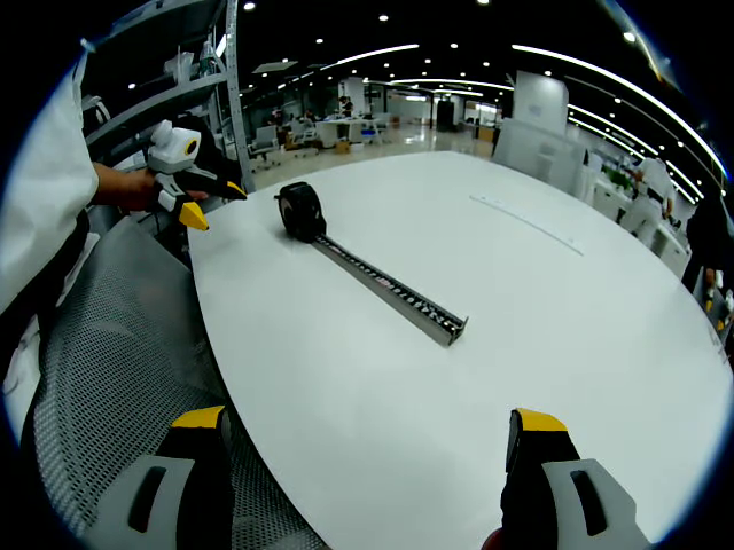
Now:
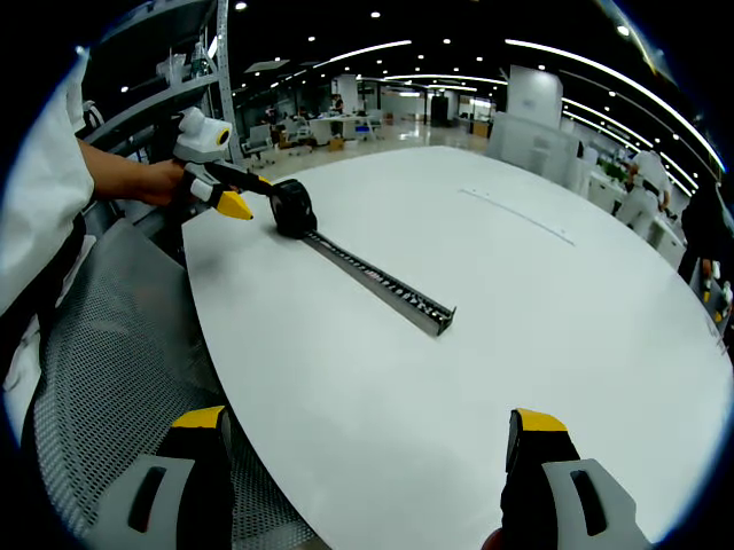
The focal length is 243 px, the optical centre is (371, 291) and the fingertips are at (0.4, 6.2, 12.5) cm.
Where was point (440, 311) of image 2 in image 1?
[452, 321]
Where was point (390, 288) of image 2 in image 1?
[401, 295]
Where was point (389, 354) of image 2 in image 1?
[400, 363]
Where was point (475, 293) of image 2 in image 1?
[485, 302]
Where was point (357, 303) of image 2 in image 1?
[366, 308]
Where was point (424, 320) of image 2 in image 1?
[436, 329]
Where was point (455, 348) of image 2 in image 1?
[465, 357]
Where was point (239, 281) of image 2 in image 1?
[245, 283]
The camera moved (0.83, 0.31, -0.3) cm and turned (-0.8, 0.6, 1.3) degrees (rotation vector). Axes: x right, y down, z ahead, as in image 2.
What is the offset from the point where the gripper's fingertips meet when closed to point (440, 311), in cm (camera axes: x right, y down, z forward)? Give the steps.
In image 1: (452, 321)
Lens distortion: small
Without the rotation = (452, 321) rotated by (0.8, -0.6, -1.3) degrees = (450, 316)
Parallax in x = 450 − 440 = 10 px
Pixels from centre = 450 − 371 = 79 px
Depth = (focal length × move right − pixels from centre × move ahead) / parallax = (243 × 0.83 − 79 × (-0.3)) / 10 = (201.69 − (-23.7)) / 10 = 225.39 / 10 = 22.5 cm
Right of the camera ≈ 6.6 cm
Down from the camera ≈ 2.0 cm
From the fingertips = (right, down, depth) − fingertips = (6.6, 2.0, 22.5) − (0.4, 6.2, 12.5) = (6.2, -4.2, 10.0) cm
Would the fingertips close on that exact spot? no
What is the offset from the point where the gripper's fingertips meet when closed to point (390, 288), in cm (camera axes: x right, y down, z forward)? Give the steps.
In image 1: (401, 295)
Lens distortion: small
Without the rotation = (401, 295) rotated by (0.8, -0.6, -1.3) degrees = (398, 291)
Parallax in x = 398 − 390 = 8 px, too small to triangulate
Estimated depth ≈ 25.5 cm
Right of the camera = (x − centre x) × depth / focal length = (390 − 371) × 25.5 / 243 = 2.0 cm
Down from the camera = (y − centre y) × depth / focal length = (288 − 291) × 25.5 / 243 = -0.3 cm
From the fingertips = (right, down, depth) − fingertips = (2.0, -0.3, 25.5) − (0.4, 6.2, 12.5) = (1.6, -6.5, 13.0) cm
Would the fingertips close on that exact spot? no
